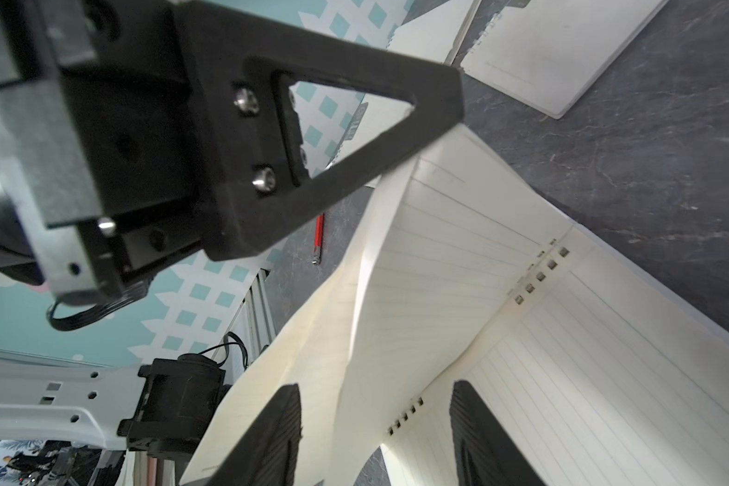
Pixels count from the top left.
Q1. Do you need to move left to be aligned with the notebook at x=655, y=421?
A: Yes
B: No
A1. B

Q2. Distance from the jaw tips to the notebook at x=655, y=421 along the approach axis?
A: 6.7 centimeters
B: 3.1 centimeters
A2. B

